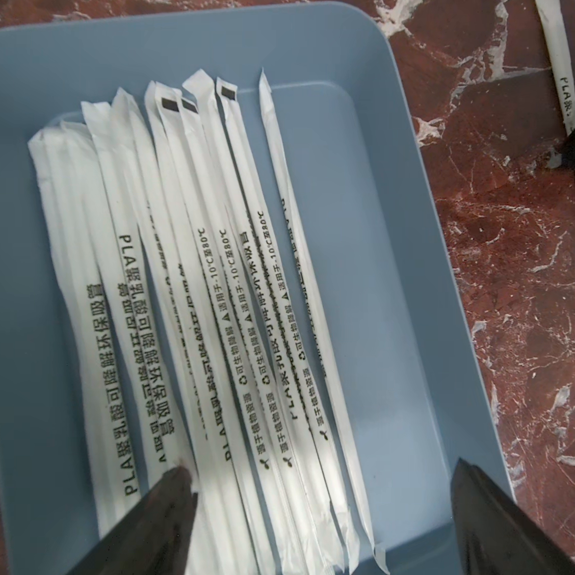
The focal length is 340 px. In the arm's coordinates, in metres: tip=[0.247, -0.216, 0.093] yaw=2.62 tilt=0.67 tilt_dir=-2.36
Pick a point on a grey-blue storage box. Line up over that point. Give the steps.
Grey-blue storage box: pixel (23, 74)
Going straight down, the gripper lands at: (292, 425)
Gap right in the picture ≈ -0.121 m
Gap up in the picture ≈ 0.144 m
Picture right, in the arm's axes = (cos(yaw), sin(yaw)) = (cos(2.62), sin(2.62)) = (-0.867, 0.498)
Picture up, in the arm's axes = (-sin(yaw), cos(yaw)) = (-0.498, -0.867)
Move = gap right × picture right + gap up × picture up = -0.121 × (-0.867, 0.498) + 0.144 × (-0.498, -0.867) = (0.033, -0.185) m
Target = tip + move = (0.247, -0.216) + (0.033, -0.185) = (0.280, -0.401) m
Length of the move = √(0.033² + (-0.185)²) = 0.188 m
Already lined up (within 0.02 m)? 0.188 ≥ 0.02, so no
